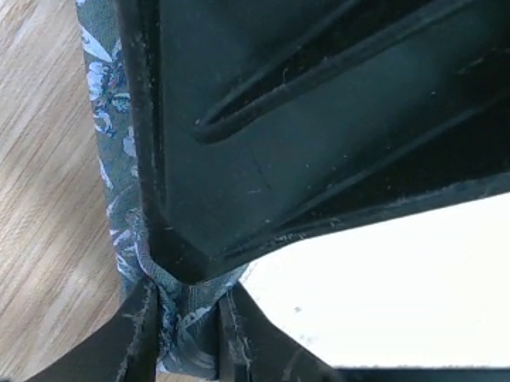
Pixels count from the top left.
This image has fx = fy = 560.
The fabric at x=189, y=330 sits 1.6 centimetres from the gripper's fingertips.
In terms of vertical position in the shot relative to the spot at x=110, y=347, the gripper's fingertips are further up.
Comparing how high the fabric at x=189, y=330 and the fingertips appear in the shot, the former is lower.
